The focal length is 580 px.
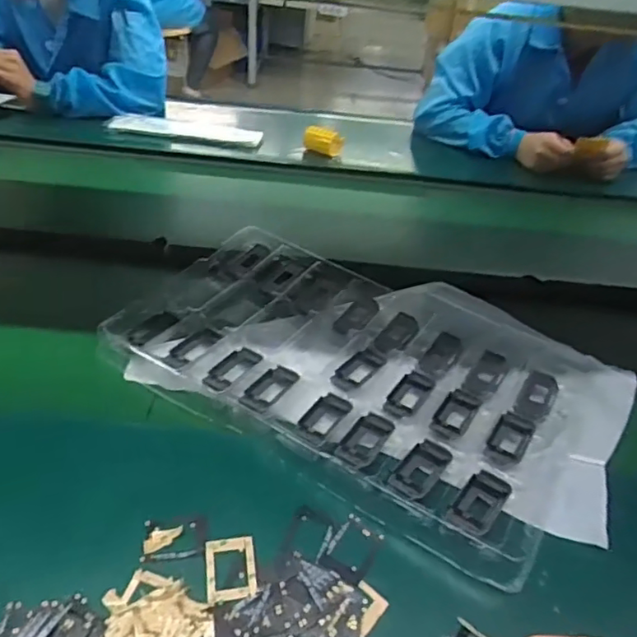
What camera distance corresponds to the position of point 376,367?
67.9 centimetres

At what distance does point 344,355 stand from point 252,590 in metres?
0.295

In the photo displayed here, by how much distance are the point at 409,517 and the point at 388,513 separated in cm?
2.0

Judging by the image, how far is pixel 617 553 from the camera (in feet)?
1.702

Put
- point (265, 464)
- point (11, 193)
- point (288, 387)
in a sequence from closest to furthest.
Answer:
point (265, 464) < point (288, 387) < point (11, 193)

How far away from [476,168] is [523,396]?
2.642ft

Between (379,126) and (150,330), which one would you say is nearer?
(150,330)

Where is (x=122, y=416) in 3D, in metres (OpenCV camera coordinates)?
(-0.211, 0.105, 0.625)

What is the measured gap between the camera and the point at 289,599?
1.539ft

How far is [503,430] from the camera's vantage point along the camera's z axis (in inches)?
24.15

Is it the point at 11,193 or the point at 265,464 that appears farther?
the point at 11,193

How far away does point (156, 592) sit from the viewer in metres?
0.466

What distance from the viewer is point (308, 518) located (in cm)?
53.0

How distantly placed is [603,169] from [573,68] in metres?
0.265

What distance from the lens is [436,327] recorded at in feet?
2.424

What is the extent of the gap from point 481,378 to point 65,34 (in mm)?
1196

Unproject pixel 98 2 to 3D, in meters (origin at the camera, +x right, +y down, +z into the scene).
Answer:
(-0.469, -0.672, 1.238)

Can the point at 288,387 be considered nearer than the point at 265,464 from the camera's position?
No

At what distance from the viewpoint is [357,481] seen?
54.2cm

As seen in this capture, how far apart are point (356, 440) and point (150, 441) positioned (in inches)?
8.43

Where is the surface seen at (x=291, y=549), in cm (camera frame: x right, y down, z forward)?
(-2.3, 20.1, 50.5)

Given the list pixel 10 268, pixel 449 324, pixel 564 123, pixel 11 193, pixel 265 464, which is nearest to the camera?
pixel 265 464

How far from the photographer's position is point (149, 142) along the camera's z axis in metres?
1.196
